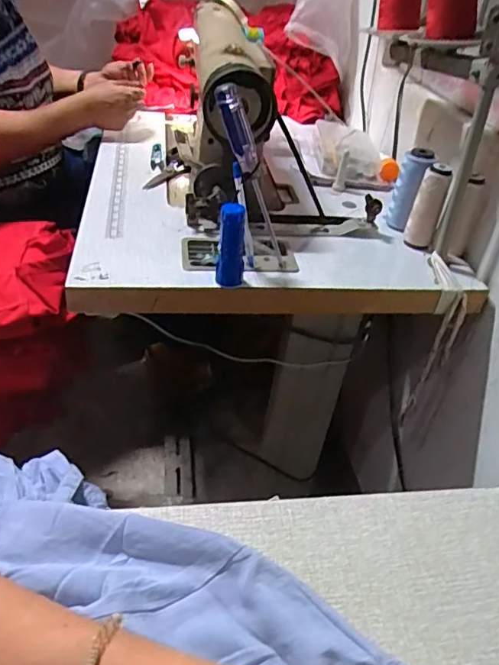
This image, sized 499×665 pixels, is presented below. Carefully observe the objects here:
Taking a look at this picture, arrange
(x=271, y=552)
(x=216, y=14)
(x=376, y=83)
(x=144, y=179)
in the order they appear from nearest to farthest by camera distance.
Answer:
1. (x=271, y=552)
2. (x=144, y=179)
3. (x=216, y=14)
4. (x=376, y=83)

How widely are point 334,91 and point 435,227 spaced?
2.058 feet

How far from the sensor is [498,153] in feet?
2.282

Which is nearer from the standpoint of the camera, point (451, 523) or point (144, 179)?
point (451, 523)

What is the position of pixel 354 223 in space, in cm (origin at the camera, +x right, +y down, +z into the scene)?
(15.4, -16.0, 76.9)

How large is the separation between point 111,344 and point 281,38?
3.028ft

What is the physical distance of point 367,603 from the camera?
1.132 ft

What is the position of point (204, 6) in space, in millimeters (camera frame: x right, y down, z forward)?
(-81, -589, 949)

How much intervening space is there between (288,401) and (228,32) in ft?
2.369

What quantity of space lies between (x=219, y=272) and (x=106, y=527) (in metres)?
0.343

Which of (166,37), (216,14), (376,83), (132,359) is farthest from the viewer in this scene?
(132,359)

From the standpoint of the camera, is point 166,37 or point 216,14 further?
point 166,37

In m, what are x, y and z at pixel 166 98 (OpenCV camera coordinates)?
(-0.189, -0.534, 1.198)

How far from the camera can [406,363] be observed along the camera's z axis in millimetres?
959

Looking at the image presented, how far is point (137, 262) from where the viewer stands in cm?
65.3

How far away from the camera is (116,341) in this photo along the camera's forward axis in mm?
1550

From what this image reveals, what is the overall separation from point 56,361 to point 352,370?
52.7 centimetres

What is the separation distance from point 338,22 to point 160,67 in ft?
1.320

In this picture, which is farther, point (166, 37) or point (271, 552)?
point (166, 37)

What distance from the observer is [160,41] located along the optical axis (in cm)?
125.2

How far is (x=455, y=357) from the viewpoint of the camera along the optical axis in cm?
78.8

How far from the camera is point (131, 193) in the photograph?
2.706 ft

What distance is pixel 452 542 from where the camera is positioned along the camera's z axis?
38.8 centimetres
